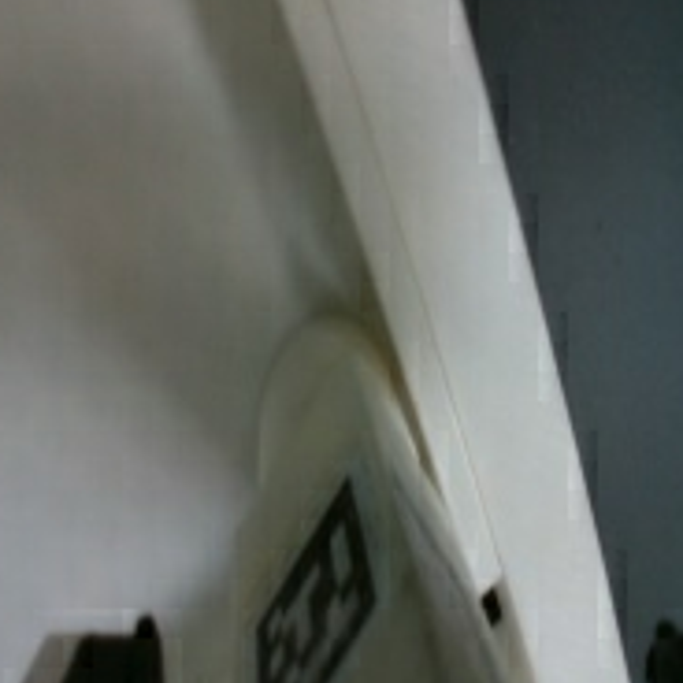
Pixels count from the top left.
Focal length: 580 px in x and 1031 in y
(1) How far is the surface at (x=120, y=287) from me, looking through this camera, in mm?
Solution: 120 millimeters
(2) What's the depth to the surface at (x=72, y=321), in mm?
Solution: 120 millimeters
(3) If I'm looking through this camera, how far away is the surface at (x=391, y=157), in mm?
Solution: 103 millimeters
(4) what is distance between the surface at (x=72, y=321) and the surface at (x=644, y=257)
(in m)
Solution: 0.134 meters
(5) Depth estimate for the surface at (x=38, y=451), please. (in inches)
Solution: 4.9 inches
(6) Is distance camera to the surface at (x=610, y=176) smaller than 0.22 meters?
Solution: yes
